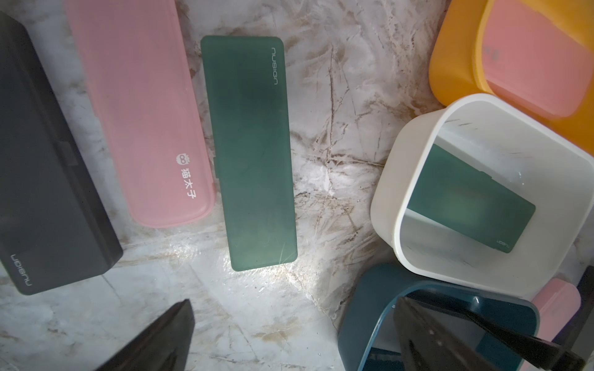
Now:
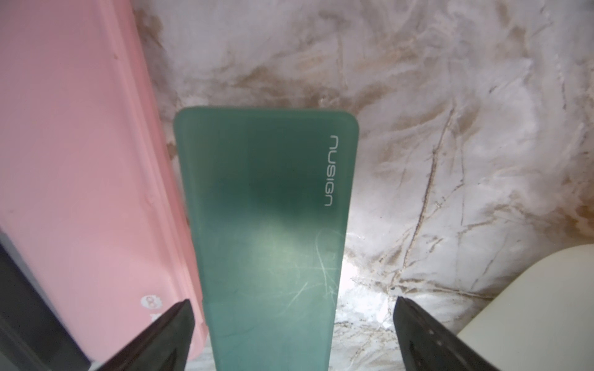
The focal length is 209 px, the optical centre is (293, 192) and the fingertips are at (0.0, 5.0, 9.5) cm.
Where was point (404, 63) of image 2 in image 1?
[304, 26]
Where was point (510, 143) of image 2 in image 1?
[365, 66]
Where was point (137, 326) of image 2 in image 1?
[172, 180]
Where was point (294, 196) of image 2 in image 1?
[258, 80]
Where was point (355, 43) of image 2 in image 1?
[280, 17]
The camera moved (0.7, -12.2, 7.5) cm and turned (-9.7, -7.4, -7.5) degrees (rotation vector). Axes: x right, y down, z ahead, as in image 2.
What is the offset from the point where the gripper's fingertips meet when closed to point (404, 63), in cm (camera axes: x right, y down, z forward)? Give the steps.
Same point in image 1: (304, 26)
Lens distortion: small, but non-square pixels can throw off triangulation
Estimated depth ≈ 9.2 cm
Right of the camera ≈ 4.9 cm
Down from the camera ≈ -5.3 cm
From the fingertips = (right, down, depth) - fingertips = (4.9, -5.3, 9.2) - (0.0, 5.0, 9.5) = (4.9, -10.3, -0.3) cm
Between the fingers? no
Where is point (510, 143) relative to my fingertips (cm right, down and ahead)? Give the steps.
Same point in image 1: (365, 66)
Lens distortion: small, but non-square pixels can throw off triangulation
Estimated depth ≈ 10.7 cm
Right of the camera = (x - centre x) * depth / focal length = (510 - 293) * 10.7 / 209 = 11.1 cm
Down from the camera = (y - centre y) * depth / focal length = (143 - 192) * 10.7 / 209 = -2.5 cm
From the fingertips = (right, down, depth) - fingertips = (11.1, -2.5, 10.7) - (0.0, 5.0, 9.5) = (11.1, -7.5, 1.2) cm
Between the fingers? no
